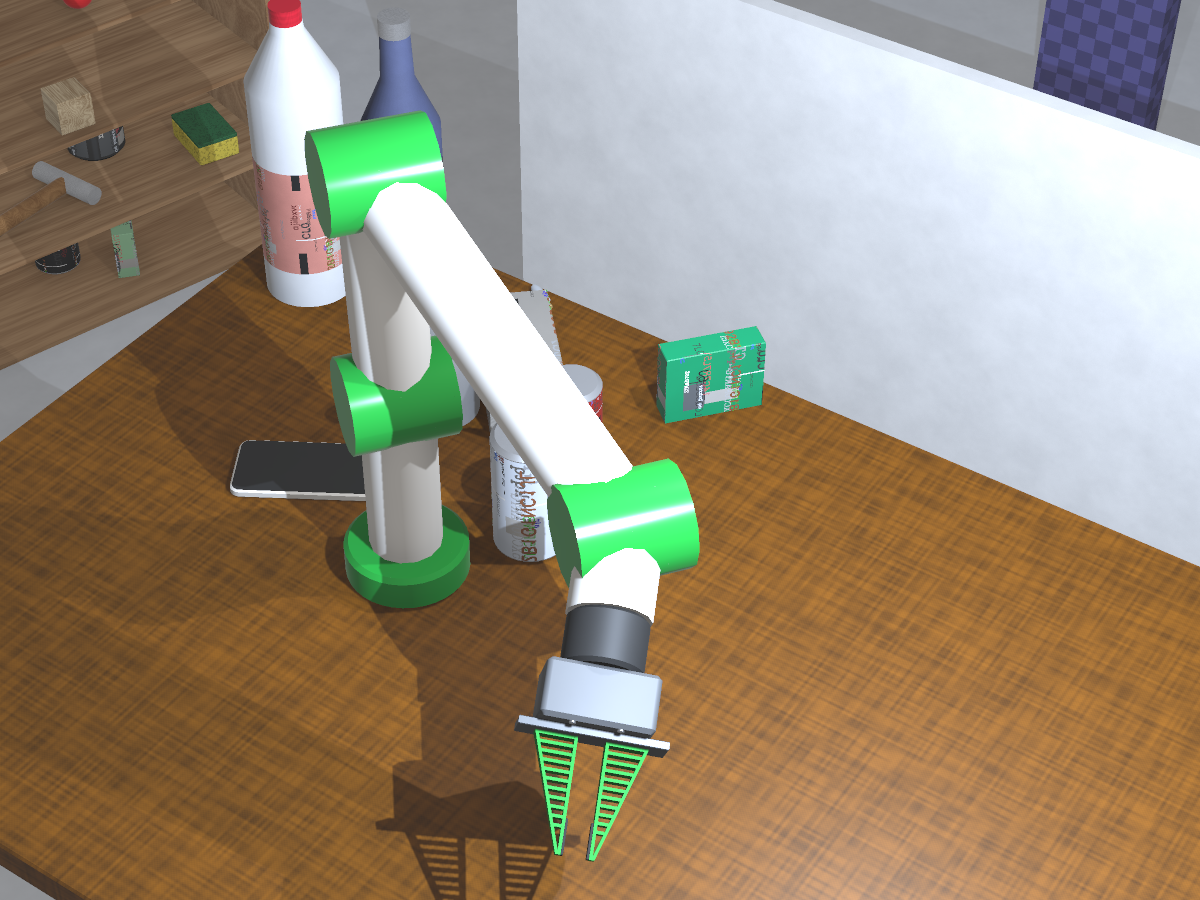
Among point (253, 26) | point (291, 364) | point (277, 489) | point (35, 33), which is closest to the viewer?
point (277, 489)

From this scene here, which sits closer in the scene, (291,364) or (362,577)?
(362,577)

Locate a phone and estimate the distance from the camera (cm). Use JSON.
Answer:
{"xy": [297, 471], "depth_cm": 204.7}

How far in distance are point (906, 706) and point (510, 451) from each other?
0.384 m

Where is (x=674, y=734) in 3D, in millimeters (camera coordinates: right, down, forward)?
(59, 227, 1828)

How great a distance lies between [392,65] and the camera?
2.085 m

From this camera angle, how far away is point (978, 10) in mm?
3943

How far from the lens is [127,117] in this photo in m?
3.123

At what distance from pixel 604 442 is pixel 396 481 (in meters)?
0.278

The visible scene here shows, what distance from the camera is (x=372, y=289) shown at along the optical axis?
1.744 m

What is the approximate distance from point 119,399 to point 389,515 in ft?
1.247

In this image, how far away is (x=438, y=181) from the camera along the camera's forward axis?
1.694m

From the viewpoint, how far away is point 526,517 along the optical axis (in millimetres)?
1934

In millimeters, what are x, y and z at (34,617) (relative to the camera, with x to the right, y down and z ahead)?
(-474, 140, 1922)

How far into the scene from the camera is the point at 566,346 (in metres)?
2.194

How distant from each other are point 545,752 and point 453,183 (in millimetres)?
2082

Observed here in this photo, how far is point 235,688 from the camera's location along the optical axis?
1863 millimetres

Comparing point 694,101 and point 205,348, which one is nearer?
point 205,348
